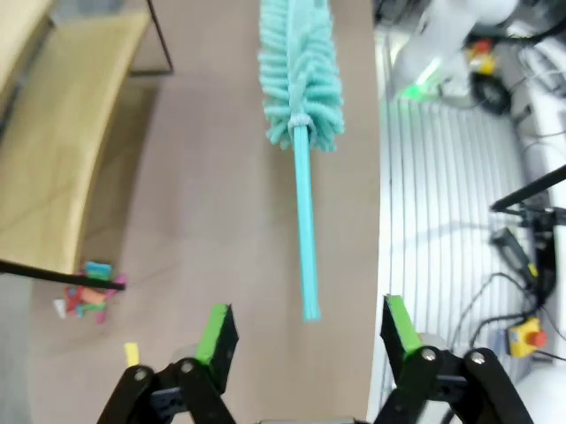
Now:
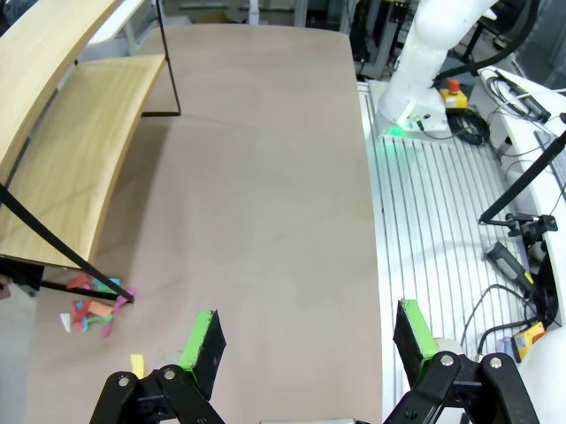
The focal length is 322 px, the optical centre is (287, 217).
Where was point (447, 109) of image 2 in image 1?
[470, 74]
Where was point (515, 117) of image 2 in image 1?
[541, 92]
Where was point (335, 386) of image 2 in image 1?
[325, 379]
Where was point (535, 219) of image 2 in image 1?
[547, 210]
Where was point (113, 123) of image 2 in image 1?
[91, 104]
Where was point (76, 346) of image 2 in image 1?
[72, 333]
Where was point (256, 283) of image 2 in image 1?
[250, 273]
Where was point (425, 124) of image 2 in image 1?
[445, 89]
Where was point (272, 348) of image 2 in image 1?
[265, 340]
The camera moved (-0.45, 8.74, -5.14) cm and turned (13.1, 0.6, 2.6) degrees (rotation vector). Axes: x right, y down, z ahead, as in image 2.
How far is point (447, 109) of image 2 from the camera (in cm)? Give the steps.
In image 1: (470, 74)
Lens distortion: too large to triangulate
Depth by eye ≈ 89.9 cm
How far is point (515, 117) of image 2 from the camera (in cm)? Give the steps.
In image 1: (541, 92)
Lens distortion: too large to triangulate
Depth by eye ≈ 81.1 cm
